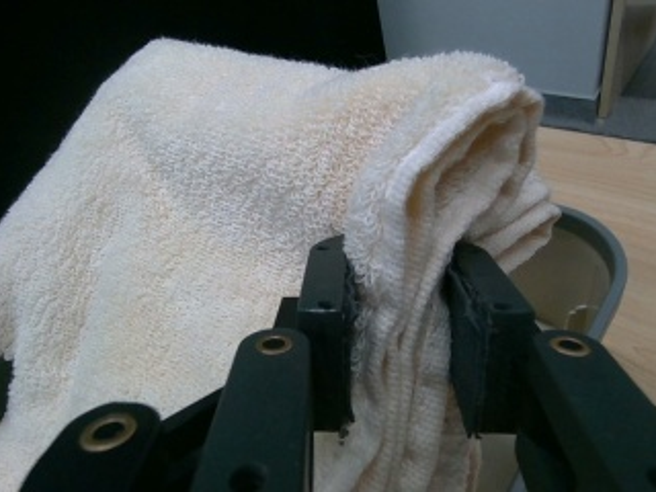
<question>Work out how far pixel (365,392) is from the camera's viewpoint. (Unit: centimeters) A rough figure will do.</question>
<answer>approx. 8 cm</answer>
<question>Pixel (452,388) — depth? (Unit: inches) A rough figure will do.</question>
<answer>approx. 4 in</answer>
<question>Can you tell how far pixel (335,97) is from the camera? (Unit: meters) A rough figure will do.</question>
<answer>approx. 0.10 m</answer>
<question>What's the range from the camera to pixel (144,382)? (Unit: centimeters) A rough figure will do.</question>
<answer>approx. 12 cm</answer>
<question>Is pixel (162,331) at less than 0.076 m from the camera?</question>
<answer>no</answer>
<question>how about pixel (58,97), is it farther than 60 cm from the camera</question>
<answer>yes</answer>
